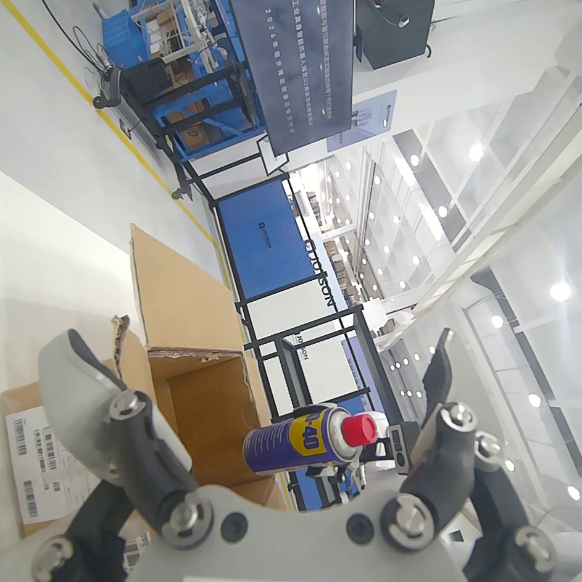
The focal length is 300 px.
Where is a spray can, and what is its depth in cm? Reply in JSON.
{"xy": [326, 435], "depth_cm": 33.0}
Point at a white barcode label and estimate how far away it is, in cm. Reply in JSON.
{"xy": [46, 498], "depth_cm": 23.2}
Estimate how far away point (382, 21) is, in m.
2.714
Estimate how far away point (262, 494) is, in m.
0.443
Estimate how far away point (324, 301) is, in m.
3.436
